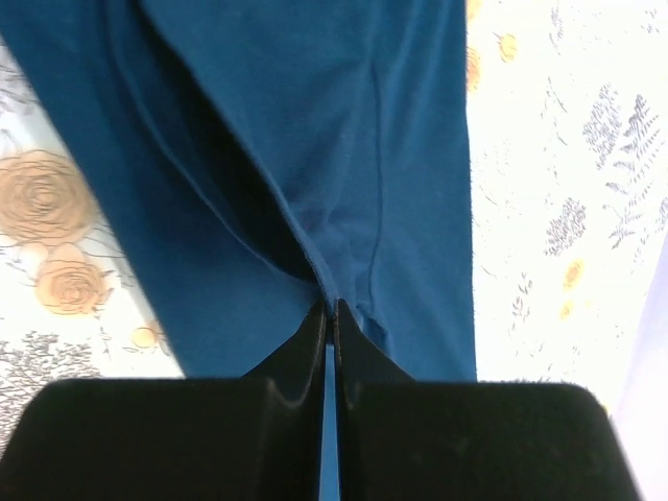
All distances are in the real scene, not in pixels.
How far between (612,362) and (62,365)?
0.598 metres

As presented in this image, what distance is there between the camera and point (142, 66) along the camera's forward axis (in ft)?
0.541

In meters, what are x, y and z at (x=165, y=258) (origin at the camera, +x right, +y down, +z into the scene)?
(-0.079, 0.001, 0.191)

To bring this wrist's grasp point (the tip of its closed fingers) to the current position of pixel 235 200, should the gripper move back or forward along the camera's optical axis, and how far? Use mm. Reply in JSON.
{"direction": "forward", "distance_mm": 46}

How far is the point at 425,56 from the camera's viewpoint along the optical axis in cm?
22.5

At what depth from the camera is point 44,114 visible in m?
0.158

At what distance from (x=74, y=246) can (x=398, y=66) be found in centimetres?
18.1

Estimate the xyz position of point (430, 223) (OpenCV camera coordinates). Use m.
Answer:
(0.063, -0.020, 0.269)

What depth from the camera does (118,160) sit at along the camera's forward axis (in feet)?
0.558

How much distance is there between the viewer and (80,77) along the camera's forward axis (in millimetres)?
156

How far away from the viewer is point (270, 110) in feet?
0.643

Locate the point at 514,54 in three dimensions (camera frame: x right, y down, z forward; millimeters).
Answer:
(119, -133, 269)

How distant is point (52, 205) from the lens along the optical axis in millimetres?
169

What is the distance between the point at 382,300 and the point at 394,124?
109mm

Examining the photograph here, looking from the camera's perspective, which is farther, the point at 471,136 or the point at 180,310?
the point at 471,136

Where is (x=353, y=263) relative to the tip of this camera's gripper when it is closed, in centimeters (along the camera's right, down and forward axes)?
(1.3, -1.4, 9.7)

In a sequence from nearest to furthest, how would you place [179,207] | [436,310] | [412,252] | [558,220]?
[179,207] < [412,252] < [436,310] < [558,220]

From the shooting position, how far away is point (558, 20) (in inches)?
10.99

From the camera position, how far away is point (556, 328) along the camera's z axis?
42.0 centimetres

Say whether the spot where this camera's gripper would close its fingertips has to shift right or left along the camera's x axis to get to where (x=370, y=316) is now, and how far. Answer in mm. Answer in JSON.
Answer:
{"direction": "right", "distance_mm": 24}

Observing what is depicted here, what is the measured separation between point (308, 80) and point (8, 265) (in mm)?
154

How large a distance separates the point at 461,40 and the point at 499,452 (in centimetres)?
25.4

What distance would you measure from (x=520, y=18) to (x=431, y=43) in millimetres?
84

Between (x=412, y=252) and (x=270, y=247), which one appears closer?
(x=270, y=247)

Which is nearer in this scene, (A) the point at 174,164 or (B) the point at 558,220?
(A) the point at 174,164

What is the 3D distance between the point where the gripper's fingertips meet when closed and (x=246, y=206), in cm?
7.7

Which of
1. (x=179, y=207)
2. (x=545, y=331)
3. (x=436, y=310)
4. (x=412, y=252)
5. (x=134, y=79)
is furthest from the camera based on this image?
(x=545, y=331)
